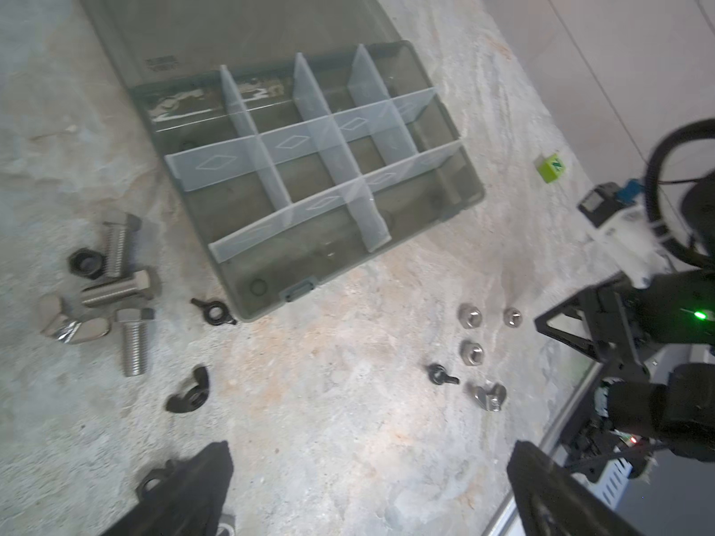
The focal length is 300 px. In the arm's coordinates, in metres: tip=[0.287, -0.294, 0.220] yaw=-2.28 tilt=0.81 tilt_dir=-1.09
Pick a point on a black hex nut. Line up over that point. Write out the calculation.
Black hex nut: pixel (86, 263)
Going straight down, the gripper lands at: (286, 401)
Gap right in the image ≈ -0.167 m
Gap up in the image ≈ 0.106 m
Image right, in the arm's axes = (cos(yaw), sin(yaw)) = (cos(-2.28), sin(-2.28)) = (-0.651, -0.759)
Image up, in the arm's axes = (-sin(yaw), cos(yaw)) = (0.759, -0.651)
Move = gap right * image right + gap up * image up = -0.167 * (-0.651, -0.759) + 0.106 * (0.759, -0.651) = (0.189, 0.058) m
New position = tip + move = (0.287, -0.294) + (0.189, 0.058) = (0.476, -0.236) m
Distance to move = sqrt(0.189^2 + 0.058^2) = 0.198 m
Lined up before moving (within 0.02 m)? 0.198 >= 0.02, so no
